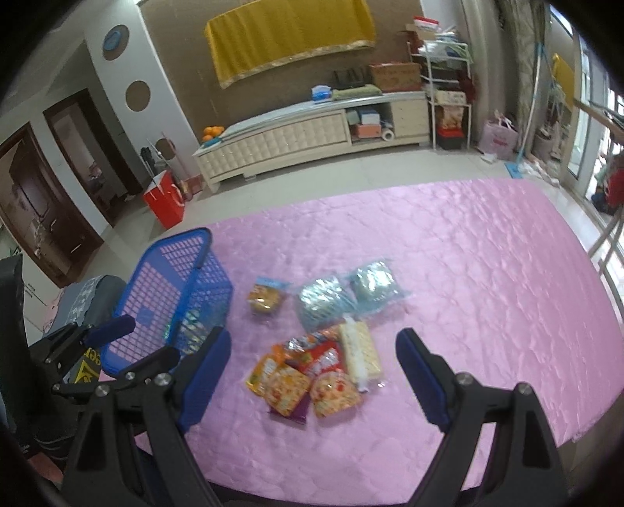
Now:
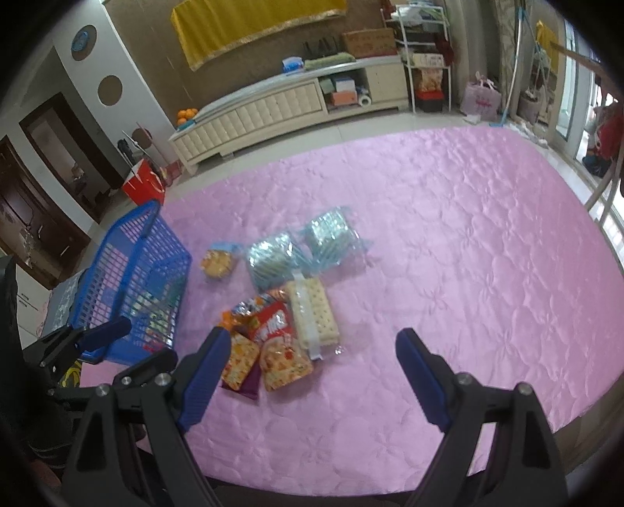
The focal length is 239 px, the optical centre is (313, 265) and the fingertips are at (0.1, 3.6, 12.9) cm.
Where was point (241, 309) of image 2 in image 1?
[294, 345]
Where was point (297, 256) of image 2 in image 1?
[345, 299]
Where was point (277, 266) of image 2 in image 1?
[327, 308]
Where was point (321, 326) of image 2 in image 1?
[368, 363]
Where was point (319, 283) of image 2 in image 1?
[366, 326]
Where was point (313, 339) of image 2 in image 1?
[362, 375]
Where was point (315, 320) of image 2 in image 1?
[363, 358]
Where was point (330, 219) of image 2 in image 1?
[376, 269]
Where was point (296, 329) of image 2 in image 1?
[346, 366]
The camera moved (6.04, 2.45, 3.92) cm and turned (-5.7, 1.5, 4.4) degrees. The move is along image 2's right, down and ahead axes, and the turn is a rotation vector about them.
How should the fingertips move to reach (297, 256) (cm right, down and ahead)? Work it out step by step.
In image 1: (345, 299)
Lens distortion: small
Without the rotation = (345, 299) rotated by (5.7, -1.5, -4.4) degrees = (340, 273)
Shift in x = 340 − 297 = 43 px
Pixels from centre = 340 − 313 = 27 px
Depth = (focal length × move right − pixels from centre × move ahead) / shift = (239 × 6.04 − 27 × 3.92) / 43 = (1443.56 − 105.84) / 43 = 1337.72 / 43 = 31.1 cm
Right of the camera = (x − centre x) × depth / focal length = (297 − 313) × 31.1 / 239 = -2.1 cm
Down from the camera = (y − centre y) × depth / focal length = (256 − 265) × 31.1 / 239 = -1.2 cm
Offset = (right, down, depth) − fingertips = (-2.1, -1.2, 31.1) − (0.1, 3.6, 12.9) = (-2.2, -4.8, 18.2) cm
Is that point where the fingertips would close? no
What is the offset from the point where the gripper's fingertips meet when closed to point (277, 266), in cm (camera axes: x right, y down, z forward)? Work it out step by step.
In image 1: (327, 308)
Lens distortion: small
Without the rotation = (327, 308) rotated by (5.7, -1.5, -4.4) degrees = (323, 283)
Shift in x = 323 − 277 = 46 px
Pixels from centre = 323 − 313 = 10 px
Depth = (focal length × move right − pixels from centre × move ahead) / shift = (239 × 6.04 − 10 × 3.92) / 46 = (1443.56 − 39.2) / 46 = 1404.36 / 46 = 30.5 cm
Right of the camera = (x − centre x) × depth / focal length = (277 − 313) × 30.5 / 239 = -4.6 cm
Down from the camera = (y − centre y) × depth / focal length = (266 − 265) × 30.5 / 239 = 0.1 cm
Offset = (right, down, depth) − fingertips = (-4.6, 0.1, 30.5) − (0.1, 3.6, 12.9) = (-4.7, -3.5, 17.6) cm
Is that point where the fingertips would close? no
